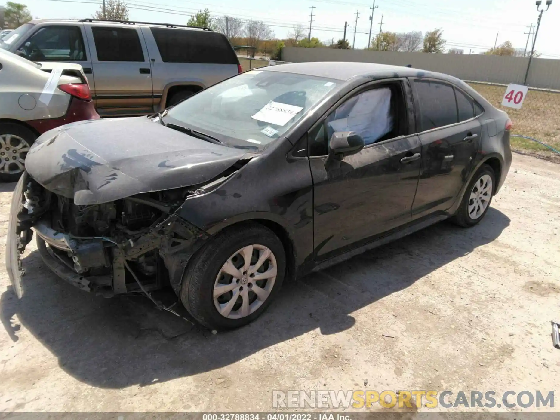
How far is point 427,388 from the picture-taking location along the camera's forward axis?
262 centimetres

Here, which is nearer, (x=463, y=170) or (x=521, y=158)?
(x=463, y=170)

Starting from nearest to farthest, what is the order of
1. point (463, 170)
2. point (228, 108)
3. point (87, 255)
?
point (87, 255) < point (228, 108) < point (463, 170)

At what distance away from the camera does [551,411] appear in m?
2.50

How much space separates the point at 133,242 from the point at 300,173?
1.20 metres

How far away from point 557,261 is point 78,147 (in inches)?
177

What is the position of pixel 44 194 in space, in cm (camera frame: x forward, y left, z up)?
(297, 165, 11)

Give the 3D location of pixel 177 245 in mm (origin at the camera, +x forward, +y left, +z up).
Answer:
(2547, 616, -211)

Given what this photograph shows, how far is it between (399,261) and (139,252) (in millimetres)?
2550

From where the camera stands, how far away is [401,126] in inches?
146

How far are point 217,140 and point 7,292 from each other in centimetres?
194

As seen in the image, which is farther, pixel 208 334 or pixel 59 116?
pixel 59 116

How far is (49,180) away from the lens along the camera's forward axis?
2641mm

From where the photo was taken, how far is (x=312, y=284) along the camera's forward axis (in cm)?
360

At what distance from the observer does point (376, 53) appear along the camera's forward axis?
43271 mm

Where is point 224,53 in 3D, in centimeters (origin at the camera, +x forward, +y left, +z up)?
(834, 109, 309)

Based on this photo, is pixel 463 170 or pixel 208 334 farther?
pixel 463 170

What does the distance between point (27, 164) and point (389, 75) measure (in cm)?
292

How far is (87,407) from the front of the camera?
2.27 meters

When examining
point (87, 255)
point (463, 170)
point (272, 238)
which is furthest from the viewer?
point (463, 170)

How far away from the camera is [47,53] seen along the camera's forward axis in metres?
6.66

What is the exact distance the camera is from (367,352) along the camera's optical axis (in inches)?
113

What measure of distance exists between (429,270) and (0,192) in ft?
15.9
